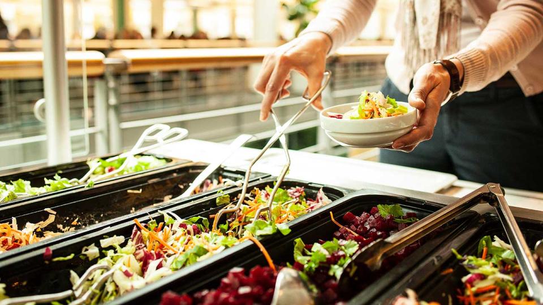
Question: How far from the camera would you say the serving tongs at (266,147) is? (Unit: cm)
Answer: 103.0 cm

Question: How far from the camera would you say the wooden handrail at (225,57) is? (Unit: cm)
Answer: 231.7 cm

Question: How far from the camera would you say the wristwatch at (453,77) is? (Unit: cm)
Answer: 114.2 cm

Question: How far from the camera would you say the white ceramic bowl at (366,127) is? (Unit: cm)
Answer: 100.4 cm

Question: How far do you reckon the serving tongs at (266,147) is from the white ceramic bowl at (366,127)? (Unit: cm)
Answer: 13.5 cm

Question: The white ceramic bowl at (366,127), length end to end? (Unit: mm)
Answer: 117 mm

